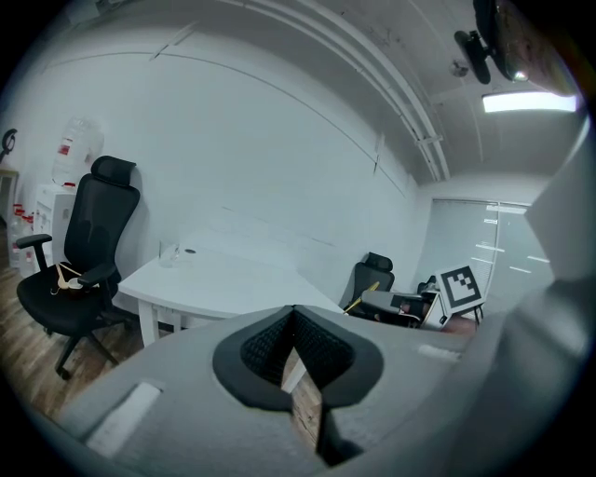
Depth estimate for the spot at pixel 316,233, please.
A) 468 centimetres B) 236 centimetres C) 60 centimetres D) 119 centimetres
Answer: D)
Give the depth of the spot at pixel 380,190 relative to the camera.
A) 149 centimetres B) 71 centimetres C) 103 centimetres D) 216 centimetres
Answer: A)
Compute the depth of the spot at pixel 331,181 in camera coordinates.
A) 117 centimetres B) 62 centimetres
Answer: A)
Does the gap between the lens and the spot at pixel 360,126 exceed 200 centimetres?
A) Yes B) No
Answer: B)
what depth is the spot at pixel 299,189 at
A) 53 centimetres B) 106 centimetres
Answer: B)
Compute the depth of the spot at pixel 219,134 in camera coordinates.
A) 75 centimetres B) 48 centimetres C) 31 centimetres D) 117 centimetres
Answer: A)
What's the depth of the spot at pixel 187,165 in this frame?
A) 150 centimetres B) 71 centimetres C) 103 centimetres D) 49 centimetres
Answer: B)
distance the spot at pixel 299,189 and the spot at pixel 360,126
A) 112 centimetres B) 244 centimetres C) 532 centimetres
Answer: A)
